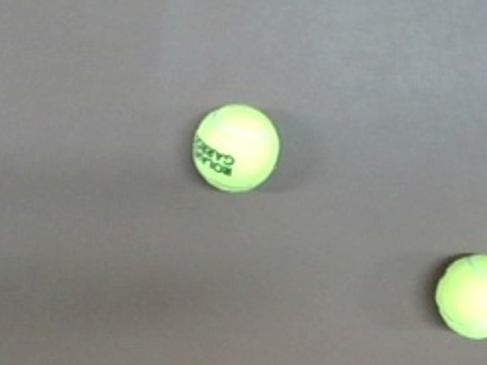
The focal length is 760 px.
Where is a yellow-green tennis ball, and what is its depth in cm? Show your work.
Location: (238, 140)
Endpoints: (235, 104), (235, 191)
Span in pixels = 191 − 104 = 87 px
Real span ≈ 6.7 cm
Distance from the camera = focal length × real span ÷ span in pixels = 760 × 6.7 ÷ 87 = 58.5 cm
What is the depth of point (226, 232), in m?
0.65
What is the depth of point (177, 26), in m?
0.63
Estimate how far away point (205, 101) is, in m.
0.64
